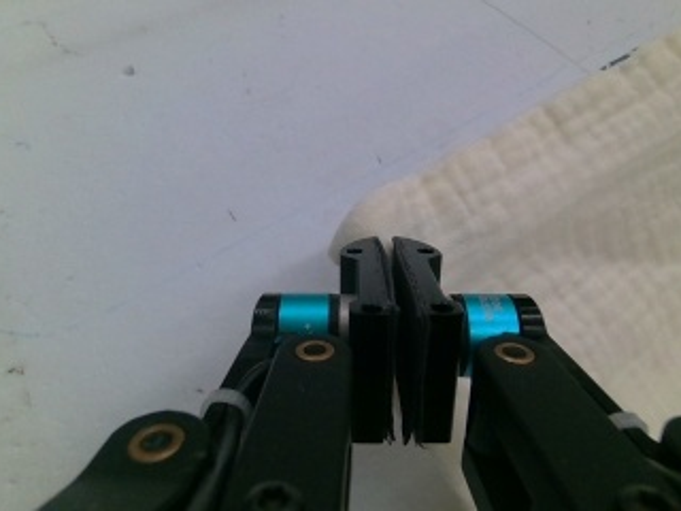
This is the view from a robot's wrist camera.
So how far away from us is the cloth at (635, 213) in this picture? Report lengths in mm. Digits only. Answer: 162
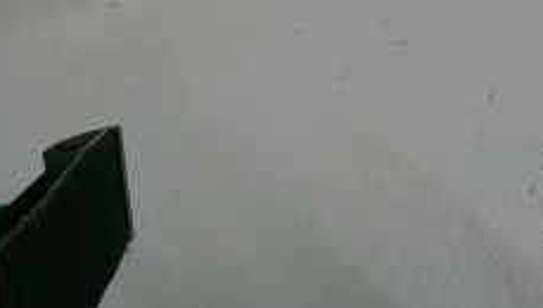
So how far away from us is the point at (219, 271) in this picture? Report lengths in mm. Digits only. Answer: 152
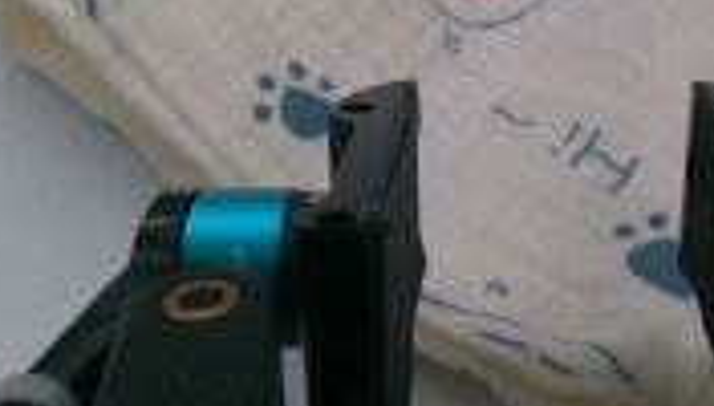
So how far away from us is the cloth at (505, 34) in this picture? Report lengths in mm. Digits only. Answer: 173
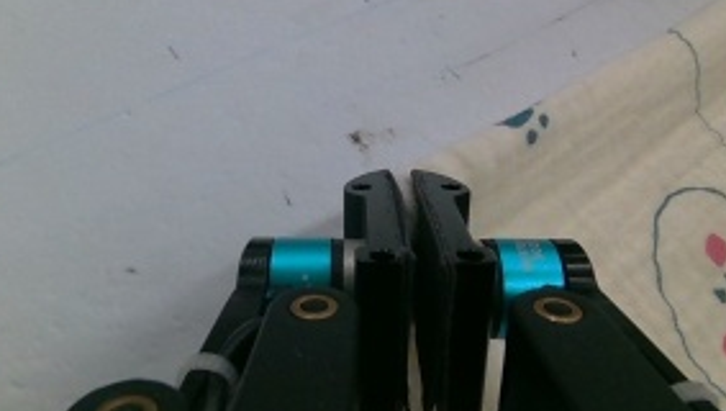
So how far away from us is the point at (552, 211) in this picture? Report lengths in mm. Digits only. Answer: 144
